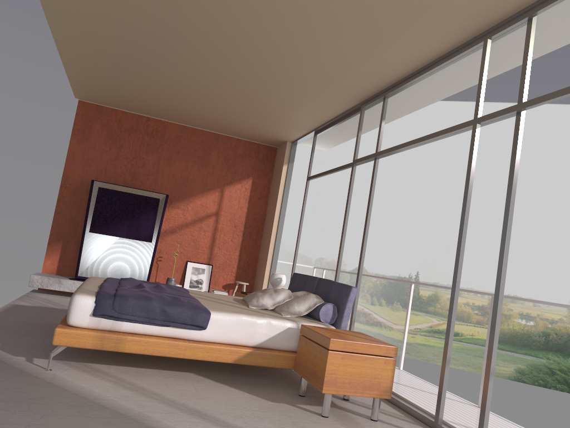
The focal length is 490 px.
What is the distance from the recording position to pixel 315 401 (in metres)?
3.95

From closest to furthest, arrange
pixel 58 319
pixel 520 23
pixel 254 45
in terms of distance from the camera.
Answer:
pixel 520 23 → pixel 254 45 → pixel 58 319

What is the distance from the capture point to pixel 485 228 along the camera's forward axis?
2306cm

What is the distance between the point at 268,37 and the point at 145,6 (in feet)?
3.84

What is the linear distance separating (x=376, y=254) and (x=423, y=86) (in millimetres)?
19946

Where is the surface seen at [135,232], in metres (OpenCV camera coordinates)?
(-2.40, 0.29, 7.91)

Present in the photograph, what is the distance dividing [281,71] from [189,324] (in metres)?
3.05

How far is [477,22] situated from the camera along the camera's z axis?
3.90 metres

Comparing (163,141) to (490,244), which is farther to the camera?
(490,244)

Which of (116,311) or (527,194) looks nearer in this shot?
(116,311)

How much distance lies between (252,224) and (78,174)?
305cm

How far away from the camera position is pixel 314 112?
682cm

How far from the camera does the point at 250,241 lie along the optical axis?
8942mm

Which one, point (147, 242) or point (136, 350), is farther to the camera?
point (147, 242)

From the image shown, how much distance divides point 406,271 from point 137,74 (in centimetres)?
1982

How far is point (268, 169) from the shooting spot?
911 centimetres

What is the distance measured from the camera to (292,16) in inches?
169

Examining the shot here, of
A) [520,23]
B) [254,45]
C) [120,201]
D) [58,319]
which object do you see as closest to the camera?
[520,23]

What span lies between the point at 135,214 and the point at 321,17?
491 centimetres

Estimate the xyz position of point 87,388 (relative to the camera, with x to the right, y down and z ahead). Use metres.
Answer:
(-1.32, 1.17, 3.31)

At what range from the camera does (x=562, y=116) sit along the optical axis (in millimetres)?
22616

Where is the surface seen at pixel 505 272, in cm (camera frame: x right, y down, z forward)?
(152, 41, 341)

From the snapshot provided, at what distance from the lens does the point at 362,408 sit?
157 inches
